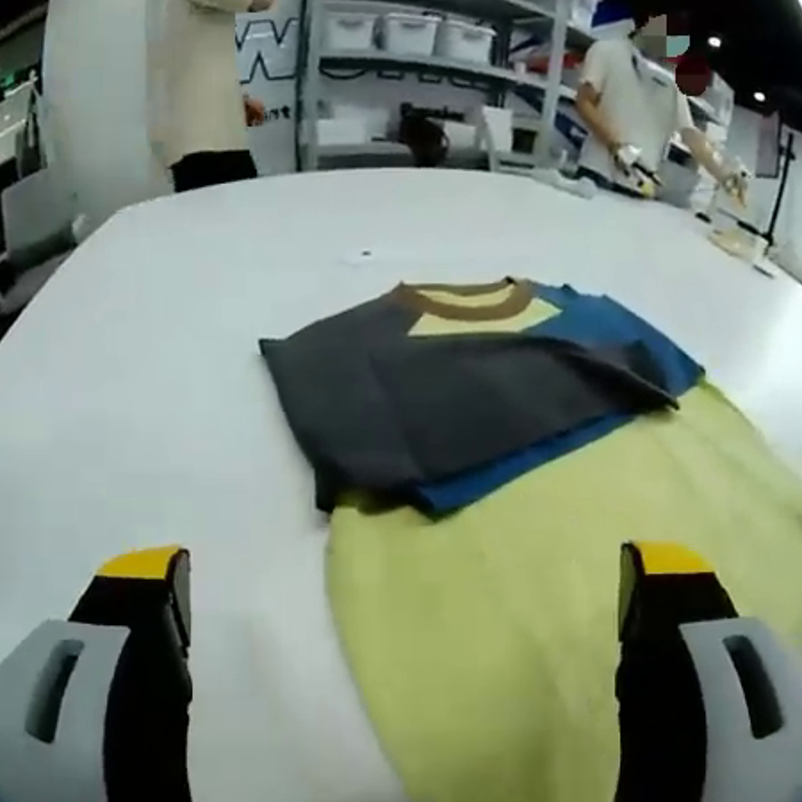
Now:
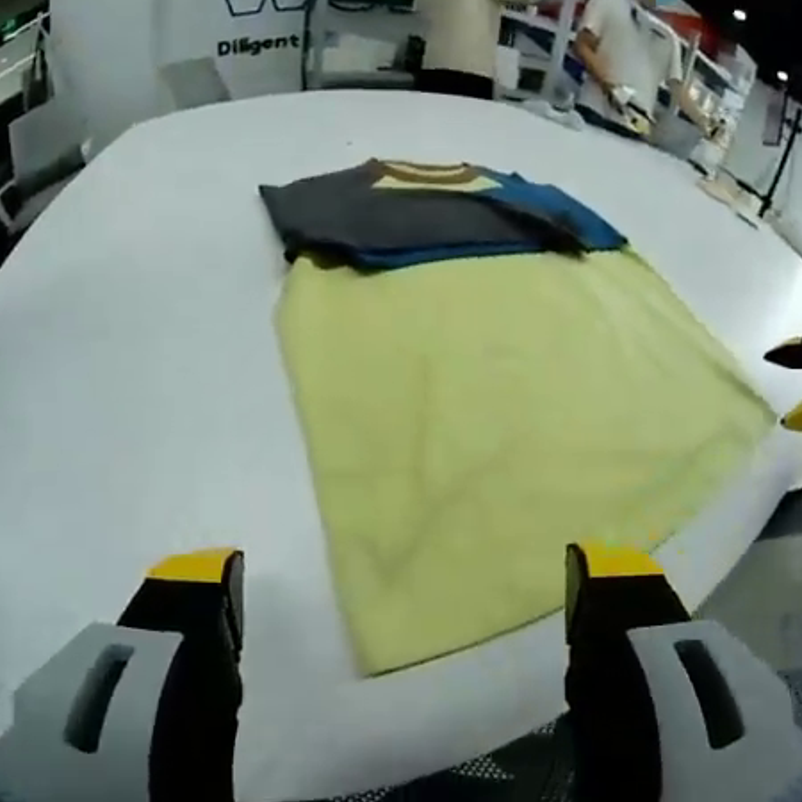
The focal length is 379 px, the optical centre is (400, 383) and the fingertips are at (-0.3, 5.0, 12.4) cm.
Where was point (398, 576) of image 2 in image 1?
out of view
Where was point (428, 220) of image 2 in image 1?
[494, 399]
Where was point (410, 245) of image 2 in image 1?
[483, 457]
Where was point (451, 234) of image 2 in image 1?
[528, 424]
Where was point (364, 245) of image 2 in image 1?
[425, 470]
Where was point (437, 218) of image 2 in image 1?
[504, 393]
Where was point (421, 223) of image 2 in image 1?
[487, 409]
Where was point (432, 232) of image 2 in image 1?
[504, 426]
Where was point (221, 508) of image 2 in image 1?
out of view
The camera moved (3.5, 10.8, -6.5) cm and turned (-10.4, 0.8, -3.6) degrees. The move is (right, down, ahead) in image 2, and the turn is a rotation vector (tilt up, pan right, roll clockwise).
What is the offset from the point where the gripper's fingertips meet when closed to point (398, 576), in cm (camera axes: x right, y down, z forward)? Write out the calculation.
Same point in image 1: out of view, so can't triangulate
Estimated depth: about 13.8 cm
Right of the camera: about -0.1 cm
Down from the camera: about 7.7 cm
Offset = (right, down, depth) - fingertips = (-0.1, 7.7, 13.8) - (-0.3, 5.0, 12.4) = (0.2, 2.7, 1.4) cm
Between the fingers? no
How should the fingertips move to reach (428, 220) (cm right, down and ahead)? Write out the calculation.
Same point in image 1: (494, 399)
Lens distortion: too large to triangulate
Estimated depth: about 30.0 cm
Right of the camera: about 2.4 cm
Down from the camera: about -13.8 cm
Offset = (right, down, depth) - fingertips = (2.4, -13.8, 30.0) - (-0.3, 5.0, 12.4) = (2.7, -18.8, 17.6) cm
Between the fingers? no
